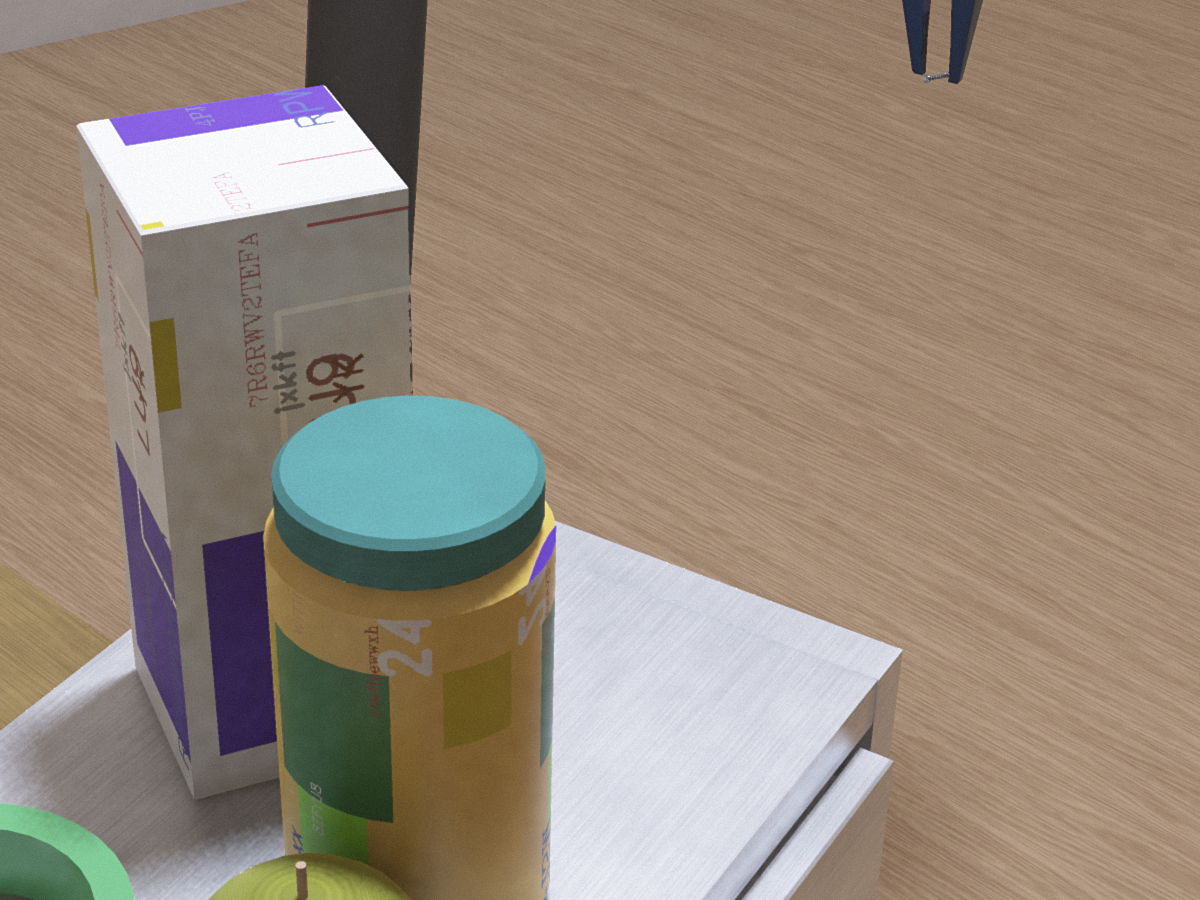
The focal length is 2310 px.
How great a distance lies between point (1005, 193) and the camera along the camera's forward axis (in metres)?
4.22

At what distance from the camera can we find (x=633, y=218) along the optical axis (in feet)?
13.44

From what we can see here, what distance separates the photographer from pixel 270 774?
26.42 inches

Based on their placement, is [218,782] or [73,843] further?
[218,782]

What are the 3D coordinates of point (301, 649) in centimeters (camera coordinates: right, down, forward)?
(-7.2, 4.8, 55.8)

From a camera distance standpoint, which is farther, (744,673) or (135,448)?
(744,673)

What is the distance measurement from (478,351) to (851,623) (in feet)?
2.88

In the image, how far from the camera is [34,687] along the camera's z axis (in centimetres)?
150.0

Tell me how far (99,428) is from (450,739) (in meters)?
3.01

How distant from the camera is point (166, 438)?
23.47 inches

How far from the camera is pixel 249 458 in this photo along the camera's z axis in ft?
2.00

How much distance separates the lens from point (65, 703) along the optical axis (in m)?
0.70

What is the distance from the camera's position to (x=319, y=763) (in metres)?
0.57

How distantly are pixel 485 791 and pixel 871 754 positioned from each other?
0.18 meters

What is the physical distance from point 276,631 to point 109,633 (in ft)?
8.45

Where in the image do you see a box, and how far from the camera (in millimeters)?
(225, 368), 593 millimeters

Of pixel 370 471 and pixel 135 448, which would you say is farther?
pixel 135 448

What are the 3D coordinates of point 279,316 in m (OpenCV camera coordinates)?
(-0.082, -0.034, 0.591)
